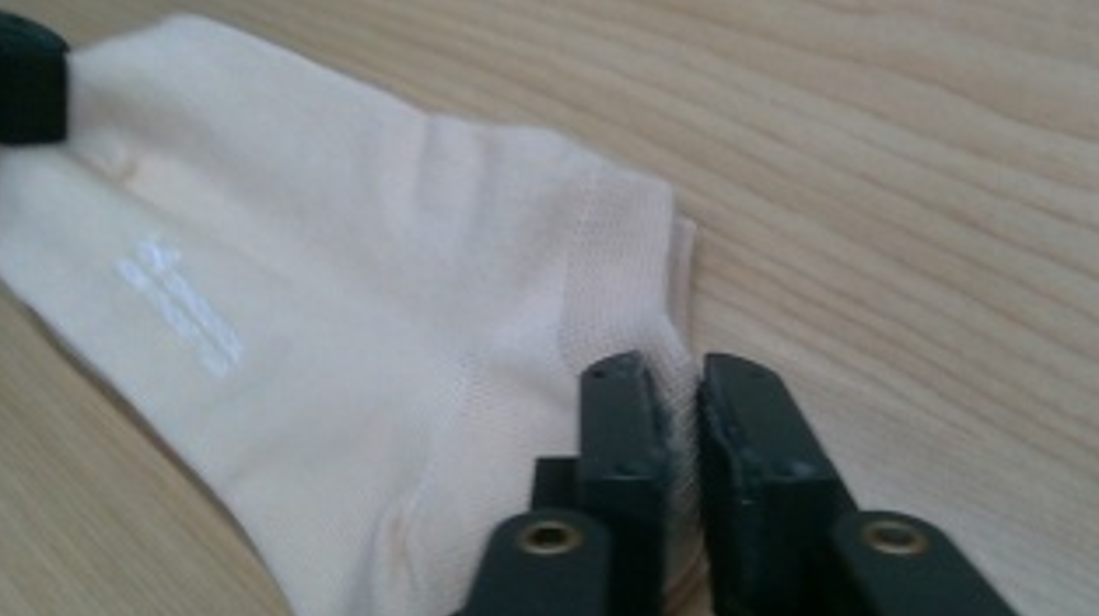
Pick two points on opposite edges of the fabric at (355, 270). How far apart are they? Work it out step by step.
Actual size ≈ 8.2 cm
Opposite edges: (166, 435), (517, 130)
Size in the image = √((517 − 166)² + (435 − 130)²) = 465 px
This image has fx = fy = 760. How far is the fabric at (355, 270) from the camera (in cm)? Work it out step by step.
Depth = focal length × actual size / size in the image = 760 × 8.2 / 465 = 13.4 cm
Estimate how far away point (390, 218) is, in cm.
13.8
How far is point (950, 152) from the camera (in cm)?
14.7
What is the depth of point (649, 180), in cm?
11.9
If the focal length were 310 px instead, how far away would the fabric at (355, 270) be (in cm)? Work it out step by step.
Depth = focal length × actual size / size in the image = 310 × 8.2 / 465 = 5.5 cm
